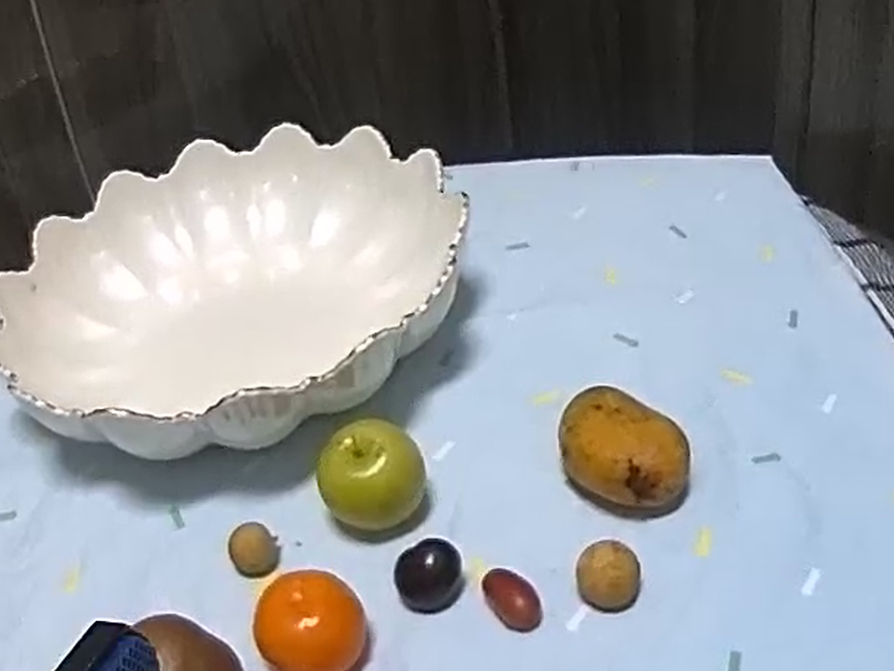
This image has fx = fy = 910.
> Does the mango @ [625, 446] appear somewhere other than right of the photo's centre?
no
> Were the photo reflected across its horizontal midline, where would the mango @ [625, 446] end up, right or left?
right
